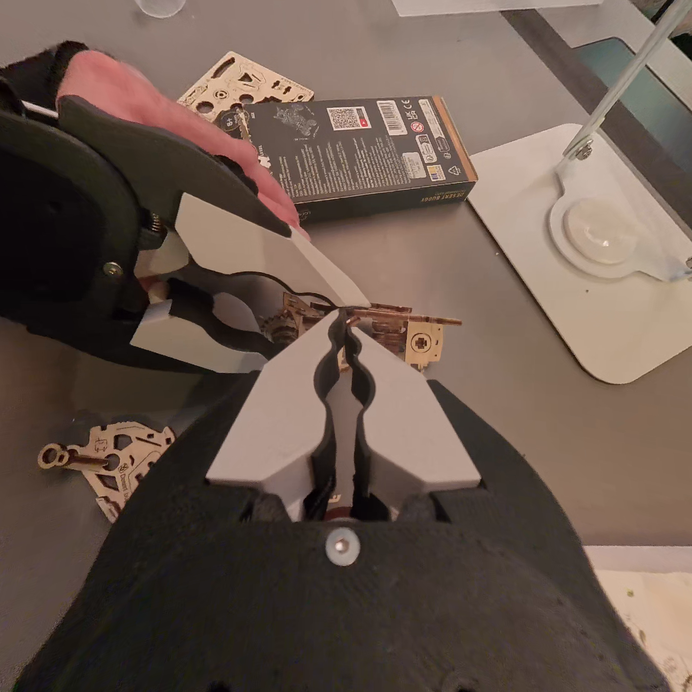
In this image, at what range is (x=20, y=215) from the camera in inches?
3.53

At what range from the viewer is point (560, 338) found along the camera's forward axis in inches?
8.85

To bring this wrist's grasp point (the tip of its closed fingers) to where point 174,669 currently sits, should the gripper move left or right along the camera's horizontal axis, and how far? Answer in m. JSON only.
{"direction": "left", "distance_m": 0.023}

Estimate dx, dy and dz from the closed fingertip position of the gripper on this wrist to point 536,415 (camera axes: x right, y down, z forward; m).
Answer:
(0.135, 0.064, 0.054)

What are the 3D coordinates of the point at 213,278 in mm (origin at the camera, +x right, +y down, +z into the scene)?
(-96, -49, 210)

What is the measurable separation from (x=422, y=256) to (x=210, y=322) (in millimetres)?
168

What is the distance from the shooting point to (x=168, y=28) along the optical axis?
0.896ft

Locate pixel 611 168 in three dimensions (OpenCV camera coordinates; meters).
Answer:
(0.249, -0.167, 0.272)

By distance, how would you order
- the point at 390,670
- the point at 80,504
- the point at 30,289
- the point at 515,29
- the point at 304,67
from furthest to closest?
the point at 515,29, the point at 304,67, the point at 80,504, the point at 30,289, the point at 390,670

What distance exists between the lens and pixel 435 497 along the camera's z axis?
61mm

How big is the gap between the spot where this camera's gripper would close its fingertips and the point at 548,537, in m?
0.116

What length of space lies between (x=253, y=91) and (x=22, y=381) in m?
0.286

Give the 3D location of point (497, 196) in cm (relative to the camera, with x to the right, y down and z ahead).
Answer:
(13.2, -13.1, 25.3)

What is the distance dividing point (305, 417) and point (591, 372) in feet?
0.779

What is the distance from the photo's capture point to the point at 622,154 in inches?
11.27

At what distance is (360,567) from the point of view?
0.047 metres

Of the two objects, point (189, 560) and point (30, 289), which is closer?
point (189, 560)

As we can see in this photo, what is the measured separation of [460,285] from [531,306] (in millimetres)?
60

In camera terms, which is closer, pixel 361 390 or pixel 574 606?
pixel 574 606

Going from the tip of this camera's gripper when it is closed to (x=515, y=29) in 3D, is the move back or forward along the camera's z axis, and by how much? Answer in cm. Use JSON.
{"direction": "forward", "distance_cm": 17.1}

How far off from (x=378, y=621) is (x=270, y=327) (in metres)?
0.160

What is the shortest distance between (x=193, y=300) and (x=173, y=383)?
76 millimetres

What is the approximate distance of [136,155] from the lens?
9.1cm

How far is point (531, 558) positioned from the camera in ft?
0.169

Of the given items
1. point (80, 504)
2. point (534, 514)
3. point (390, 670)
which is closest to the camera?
point (390, 670)

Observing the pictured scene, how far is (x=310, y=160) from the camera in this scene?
0.703 feet
